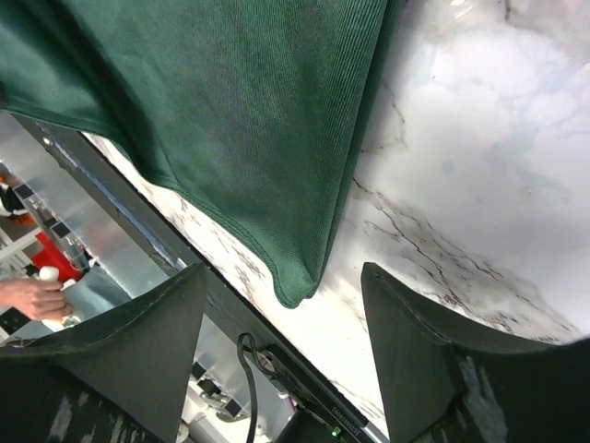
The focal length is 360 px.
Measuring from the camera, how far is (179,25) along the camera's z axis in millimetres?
138

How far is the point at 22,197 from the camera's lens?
0.77m

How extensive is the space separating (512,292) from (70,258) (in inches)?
40.06

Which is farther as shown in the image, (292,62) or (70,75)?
(70,75)

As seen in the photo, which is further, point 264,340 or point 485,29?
point 264,340

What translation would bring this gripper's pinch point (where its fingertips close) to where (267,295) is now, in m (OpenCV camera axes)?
(-0.016, 0.034, 0.122)

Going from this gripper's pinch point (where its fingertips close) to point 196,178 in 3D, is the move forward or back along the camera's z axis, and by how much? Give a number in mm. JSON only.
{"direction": "forward", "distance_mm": 63}

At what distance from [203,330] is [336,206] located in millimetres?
435

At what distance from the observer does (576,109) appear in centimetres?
7.9

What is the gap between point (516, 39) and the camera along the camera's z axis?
78 mm

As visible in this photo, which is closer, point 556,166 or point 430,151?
point 556,166

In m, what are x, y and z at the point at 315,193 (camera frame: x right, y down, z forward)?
(0.007, -0.012, 0.143)

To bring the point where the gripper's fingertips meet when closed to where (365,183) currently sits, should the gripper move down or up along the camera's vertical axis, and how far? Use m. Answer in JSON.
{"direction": "up", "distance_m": 0.034}

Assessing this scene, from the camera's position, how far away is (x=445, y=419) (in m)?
0.07

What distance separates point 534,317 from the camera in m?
0.12

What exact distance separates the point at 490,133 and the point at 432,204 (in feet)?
0.10

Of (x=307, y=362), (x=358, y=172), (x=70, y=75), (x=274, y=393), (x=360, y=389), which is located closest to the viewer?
(x=358, y=172)

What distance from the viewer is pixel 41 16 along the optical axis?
188 millimetres

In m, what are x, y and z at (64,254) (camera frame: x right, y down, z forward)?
(-0.631, 0.083, 0.968)

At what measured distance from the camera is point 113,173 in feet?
1.11

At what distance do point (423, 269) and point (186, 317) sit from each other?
0.09 metres

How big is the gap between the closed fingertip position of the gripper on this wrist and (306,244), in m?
0.03

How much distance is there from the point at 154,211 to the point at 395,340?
282mm

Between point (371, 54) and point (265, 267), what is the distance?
0.17 m

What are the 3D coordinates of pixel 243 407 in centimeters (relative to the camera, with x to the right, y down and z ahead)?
(-11.2, 38.1, 74.6)

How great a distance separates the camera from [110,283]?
991 mm

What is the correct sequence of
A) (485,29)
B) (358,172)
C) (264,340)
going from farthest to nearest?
(264,340) > (358,172) > (485,29)
